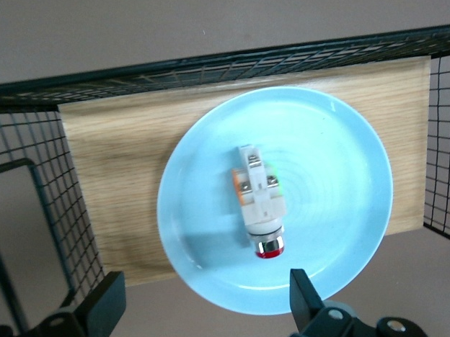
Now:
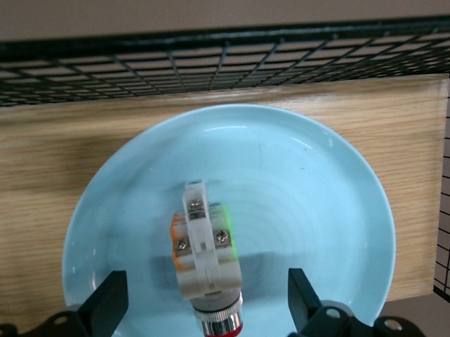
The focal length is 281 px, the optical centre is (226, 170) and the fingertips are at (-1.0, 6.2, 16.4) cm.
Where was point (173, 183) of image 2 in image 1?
[228, 148]
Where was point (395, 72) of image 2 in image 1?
[389, 56]
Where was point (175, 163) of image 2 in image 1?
[229, 133]
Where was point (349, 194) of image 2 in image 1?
[357, 152]
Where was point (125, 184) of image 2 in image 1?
[195, 150]
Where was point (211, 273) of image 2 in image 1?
[265, 204]
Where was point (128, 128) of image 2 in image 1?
[195, 108]
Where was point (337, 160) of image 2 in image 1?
[348, 126]
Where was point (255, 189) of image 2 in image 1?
[287, 149]
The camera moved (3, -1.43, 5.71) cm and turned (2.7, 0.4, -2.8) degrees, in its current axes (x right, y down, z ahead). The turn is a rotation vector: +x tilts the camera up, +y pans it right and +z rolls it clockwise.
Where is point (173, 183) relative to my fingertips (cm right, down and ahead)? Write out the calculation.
Same point in image 1: (228, 148)
Lens distortion: small
With the camera's turn undone = (228, 148) rotated by (-2.7, -0.4, 2.8) degrees = (227, 161)
Shift in x = 227 - 173 = 54 px
Pixels from centre = 227 - 226 = 1 px
Depth = (focal length * move right - pixels from centre * move ahead) / shift = (281 * 3 - 1 * 5.71) / 54 = (843 - 5.71) / 54 = 837.29 / 54 = 15.5 cm
Right of the camera = (x - centre x) * depth / focal length = (173 - 226) * 15.5 / 281 = -2.9 cm
Down from the camera = (y - centre y) * depth / focal length = (183 - 170) * 15.5 / 281 = 0.7 cm
From the fingertips = (right, down, depth) - fingertips = (-2.9, 0.7, 15.5) - (-1.0, 6.2, 16.4) = (-1.9, -5.5, -0.9) cm
Is that point where the fingertips would close? no
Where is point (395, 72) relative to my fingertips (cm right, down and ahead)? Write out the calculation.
Same point in image 1: (389, 56)
Lens distortion: small
With the camera's turn undone = (389, 56) rotated by (-2.7, -0.4, 2.8) degrees = (389, 79)
Shift in y = 79 - 72 = 7 px, too small to triangulate
Estimated depth ≈ 14.8 cm
Right of the camera ≈ 9.0 cm
Down from the camera ≈ -5.3 cm
From the fingertips = (right, down, depth) - fingertips = (9.0, -5.3, 14.8) - (-1.0, 6.2, 16.4) = (10.0, -11.5, -1.6) cm
Is that point where the fingertips would close? no
